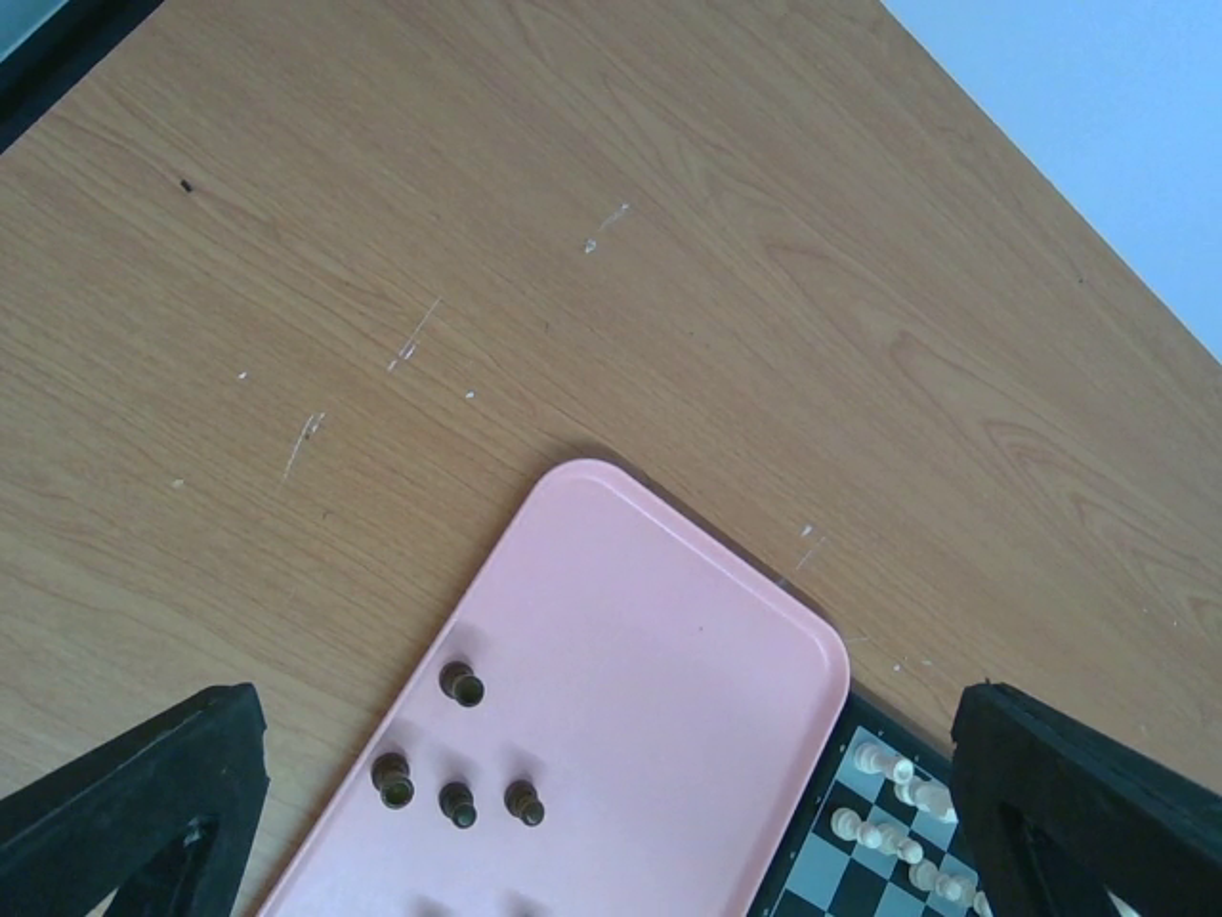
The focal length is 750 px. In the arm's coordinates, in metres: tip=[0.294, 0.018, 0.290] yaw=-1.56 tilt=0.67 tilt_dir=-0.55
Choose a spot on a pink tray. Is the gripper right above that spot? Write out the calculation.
Pink tray: at (669, 692)
Going straight down, the gripper lands at: (381, 602)
Gap right in the picture ≈ 0.148 m
Gap up in the picture ≈ -0.052 m
Picture right, in the arm's axes = (cos(yaw), sin(yaw)) = (cos(-1.56), sin(-1.56)) = (0.011, -1.000)
Picture up, in the arm's axes = (-sin(yaw), cos(yaw)) = (1.000, 0.011)
Move = gap right × picture right + gap up × picture up = 0.148 × (0.011, -1.000) + (-0.052) × (1.000, 0.011) = (-0.050, -0.149) m
New position = tip + move = (0.294, 0.018) + (-0.050, -0.149) = (0.244, -0.131) m
Length of the move = √((-0.050)² + (-0.149)²) = 0.157 m
Lined up (within 0.02 m)? 0.157 ≥ 0.02, so no
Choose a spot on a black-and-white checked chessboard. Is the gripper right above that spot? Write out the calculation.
Black-and-white checked chessboard: at (821, 874)
Going straight down, the gripper lands at: (381, 602)
Gap right in the picture ≈ 0.236 m
Gap up in the picture ≈ -0.155 m
Picture right, in the arm's axes = (cos(yaw), sin(yaw)) = (cos(-1.56), sin(-1.56)) = (0.011, -1.000)
Picture up, in the arm's axes = (-sin(yaw), cos(yaw)) = (1.000, 0.011)
Move = gap right × picture right + gap up × picture up = 0.236 × (0.011, -1.000) + (-0.155) × (1.000, 0.011) = (-0.152, -0.238) m
New position = tip + move = (0.294, 0.018) + (-0.152, -0.238) = (0.142, -0.220) m
Length of the move = √((-0.152)² + (-0.238)²) = 0.282 m
Lined up (within 0.02 m)? 0.282 ≥ 0.02, so no
